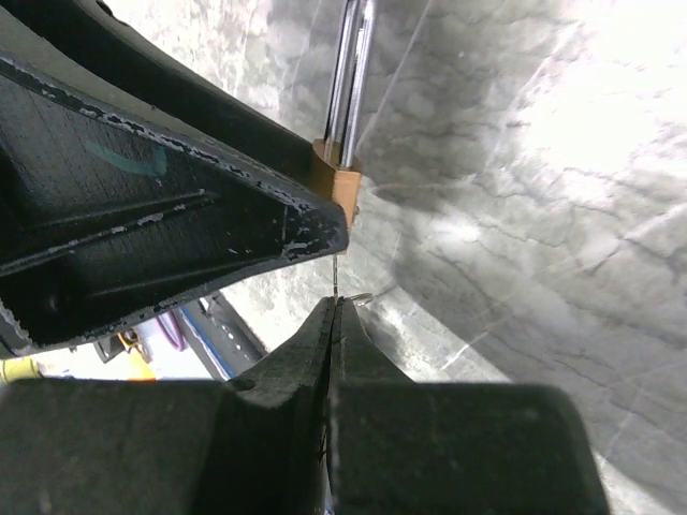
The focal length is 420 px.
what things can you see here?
a worn black clamp, a brass-coloured block with shiny metal rods, a thin piece of metal in dark gripper fingers, a grey marbled surface and some clutter off to the side.
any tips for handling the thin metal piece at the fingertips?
grip it firmly but gently and keep it straight so it doesn't bend or slip.
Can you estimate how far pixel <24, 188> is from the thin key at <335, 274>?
0.118 meters.
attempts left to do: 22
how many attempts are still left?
22 attempts
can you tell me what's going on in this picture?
dark gripper fingers hold a thin bit of metal up against a small brass-coloured piece with shiny rods, which sits in a scuffed black clamp over a grey marbled surface.
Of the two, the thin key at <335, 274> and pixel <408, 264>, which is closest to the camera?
Pixel <408, 264>.
